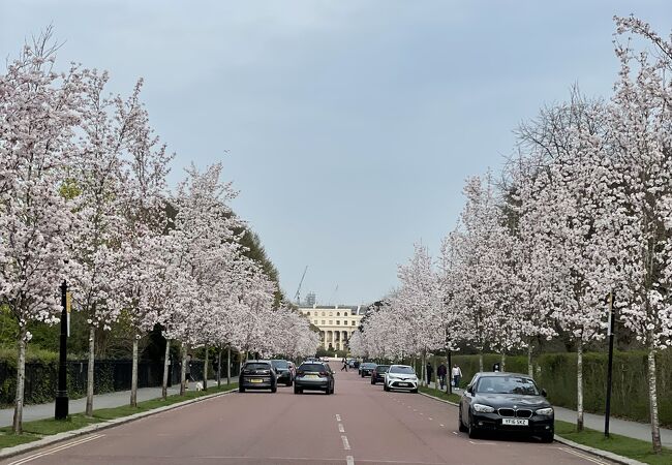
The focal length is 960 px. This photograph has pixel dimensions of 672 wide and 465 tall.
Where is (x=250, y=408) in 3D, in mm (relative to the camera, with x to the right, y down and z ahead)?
(-2883, 5958, 32438)

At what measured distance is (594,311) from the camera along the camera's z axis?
854 inches

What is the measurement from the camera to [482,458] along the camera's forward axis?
17141 millimetres

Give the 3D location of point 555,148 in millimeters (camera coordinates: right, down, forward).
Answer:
(11524, -4420, 50344)

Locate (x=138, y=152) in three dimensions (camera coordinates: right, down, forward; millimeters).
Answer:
(-6314, -2555, 30609)

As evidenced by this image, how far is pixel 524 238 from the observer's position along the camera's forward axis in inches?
1187

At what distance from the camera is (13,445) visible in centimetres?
1673

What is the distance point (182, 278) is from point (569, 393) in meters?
15.1

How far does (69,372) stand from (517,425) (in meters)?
19.3

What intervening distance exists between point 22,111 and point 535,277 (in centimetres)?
1505

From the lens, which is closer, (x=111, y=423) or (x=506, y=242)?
(x=111, y=423)

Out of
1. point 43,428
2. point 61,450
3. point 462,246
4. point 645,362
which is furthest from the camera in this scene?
point 462,246

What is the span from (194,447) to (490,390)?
7762mm

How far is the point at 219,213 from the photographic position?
4231cm

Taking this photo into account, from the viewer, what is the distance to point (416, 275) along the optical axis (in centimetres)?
6781

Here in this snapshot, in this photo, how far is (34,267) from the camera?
17.6 meters

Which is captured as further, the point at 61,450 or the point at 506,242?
the point at 506,242

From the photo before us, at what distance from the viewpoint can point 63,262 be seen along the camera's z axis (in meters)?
17.9

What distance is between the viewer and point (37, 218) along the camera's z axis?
17.6m

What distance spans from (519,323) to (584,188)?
8.51 metres

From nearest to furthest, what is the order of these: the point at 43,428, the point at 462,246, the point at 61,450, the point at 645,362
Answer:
the point at 61,450 < the point at 43,428 < the point at 645,362 < the point at 462,246

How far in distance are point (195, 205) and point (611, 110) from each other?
23469mm

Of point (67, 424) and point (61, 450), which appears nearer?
point (61, 450)
